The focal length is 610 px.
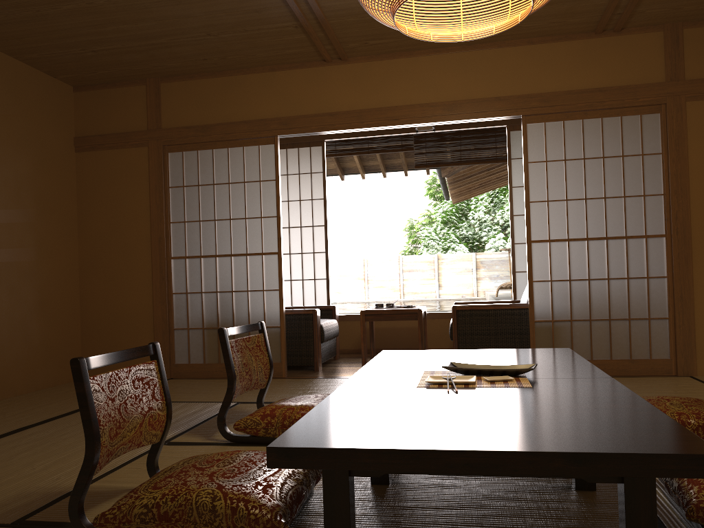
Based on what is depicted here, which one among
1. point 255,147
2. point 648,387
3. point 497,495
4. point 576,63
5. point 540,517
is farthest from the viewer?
point 255,147

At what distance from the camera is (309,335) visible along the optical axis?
5.18 metres

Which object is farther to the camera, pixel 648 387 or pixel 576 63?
pixel 576 63

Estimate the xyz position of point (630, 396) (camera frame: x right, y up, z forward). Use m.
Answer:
(0.86, -0.37, 1.89)

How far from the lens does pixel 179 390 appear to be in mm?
4428

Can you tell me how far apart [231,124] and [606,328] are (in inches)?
204

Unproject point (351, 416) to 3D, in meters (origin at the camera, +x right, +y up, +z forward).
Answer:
(0.00, -0.40, 1.75)

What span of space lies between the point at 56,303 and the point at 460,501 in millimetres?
4015

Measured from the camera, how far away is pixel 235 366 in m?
2.95

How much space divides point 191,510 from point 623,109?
4.08 m

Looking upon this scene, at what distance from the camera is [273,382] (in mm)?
4654

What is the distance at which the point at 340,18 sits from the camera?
4.06 m

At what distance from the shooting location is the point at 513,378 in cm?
223

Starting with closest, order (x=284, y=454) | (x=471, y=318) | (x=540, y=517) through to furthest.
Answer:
(x=284, y=454) < (x=540, y=517) < (x=471, y=318)

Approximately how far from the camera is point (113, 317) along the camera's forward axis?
5143mm

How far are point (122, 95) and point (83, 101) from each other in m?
0.37

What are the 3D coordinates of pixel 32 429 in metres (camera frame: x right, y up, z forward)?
(-1.74, -0.83, 3.32)

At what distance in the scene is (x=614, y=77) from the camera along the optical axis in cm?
440

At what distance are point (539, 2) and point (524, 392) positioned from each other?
4.56ft

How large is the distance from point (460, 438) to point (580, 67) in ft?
12.5

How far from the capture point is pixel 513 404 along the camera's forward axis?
1831 millimetres

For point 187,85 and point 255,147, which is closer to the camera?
point 187,85
